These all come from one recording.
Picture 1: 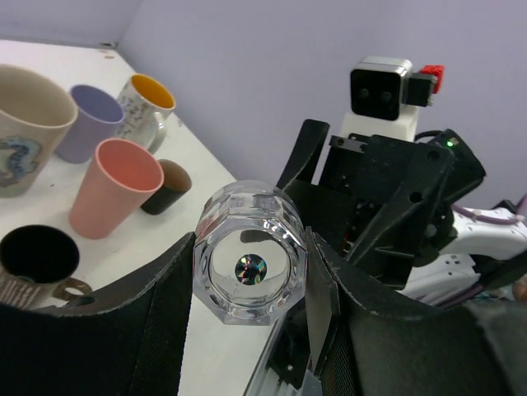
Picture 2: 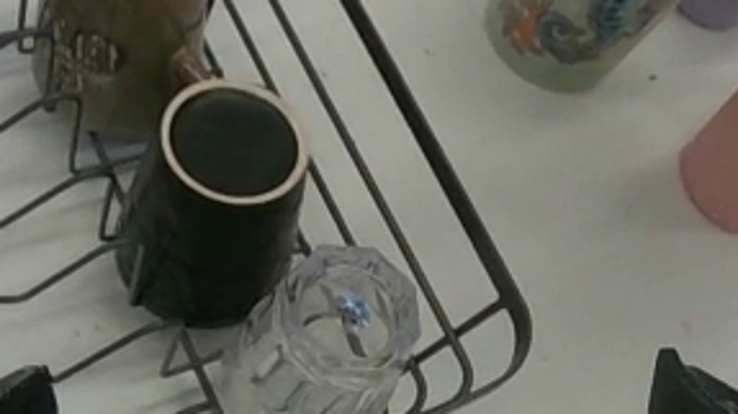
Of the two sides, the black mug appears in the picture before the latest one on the left.
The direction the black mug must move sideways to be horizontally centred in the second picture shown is right.
